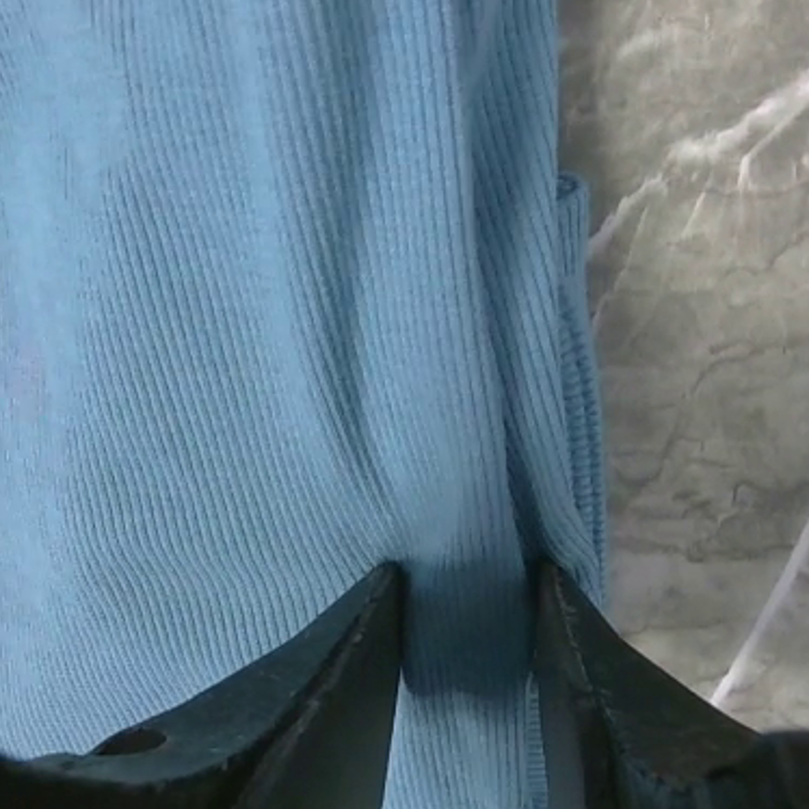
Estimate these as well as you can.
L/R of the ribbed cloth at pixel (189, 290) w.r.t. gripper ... left
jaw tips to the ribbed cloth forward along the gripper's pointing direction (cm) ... 2.8
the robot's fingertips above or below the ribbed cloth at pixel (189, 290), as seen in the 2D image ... below
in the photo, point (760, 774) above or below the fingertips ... below
